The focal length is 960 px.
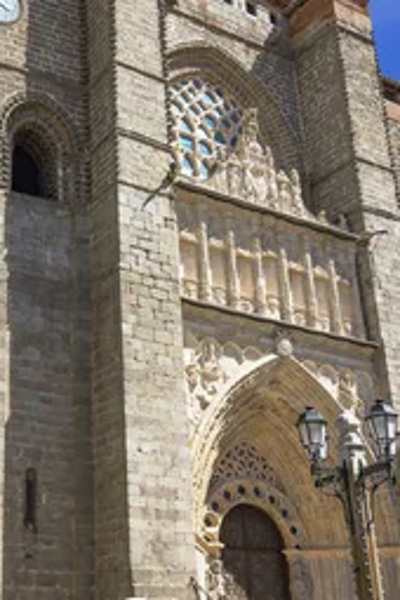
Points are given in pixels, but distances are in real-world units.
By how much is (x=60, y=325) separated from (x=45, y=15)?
5.25 meters

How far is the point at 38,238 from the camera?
1333cm

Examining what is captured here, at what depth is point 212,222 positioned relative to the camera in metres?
15.2

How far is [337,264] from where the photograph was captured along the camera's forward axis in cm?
1681

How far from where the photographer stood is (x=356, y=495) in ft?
24.0

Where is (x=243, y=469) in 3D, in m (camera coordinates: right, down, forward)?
(0.64, 2.54, 14.94)

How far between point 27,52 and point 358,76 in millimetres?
7226

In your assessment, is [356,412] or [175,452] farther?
[356,412]

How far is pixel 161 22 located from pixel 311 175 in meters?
4.93

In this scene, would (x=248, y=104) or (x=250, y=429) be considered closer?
(x=250, y=429)

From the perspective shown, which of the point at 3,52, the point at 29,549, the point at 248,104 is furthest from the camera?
the point at 248,104

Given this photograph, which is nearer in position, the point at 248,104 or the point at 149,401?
the point at 149,401

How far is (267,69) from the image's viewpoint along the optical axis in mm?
19059

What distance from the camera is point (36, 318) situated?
1286cm

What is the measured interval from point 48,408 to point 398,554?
20.2ft

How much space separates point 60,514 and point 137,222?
159 inches

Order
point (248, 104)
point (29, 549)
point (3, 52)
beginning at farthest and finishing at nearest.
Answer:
point (248, 104) > point (3, 52) > point (29, 549)

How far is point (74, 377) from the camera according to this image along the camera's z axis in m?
13.0

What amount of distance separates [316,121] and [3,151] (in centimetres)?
758

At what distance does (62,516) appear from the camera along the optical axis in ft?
40.3

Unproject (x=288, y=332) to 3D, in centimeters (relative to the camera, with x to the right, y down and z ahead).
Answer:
(136, 49, 1519)

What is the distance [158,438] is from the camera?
1239 cm

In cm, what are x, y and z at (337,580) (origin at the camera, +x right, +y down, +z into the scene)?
(198, 406, 1469)
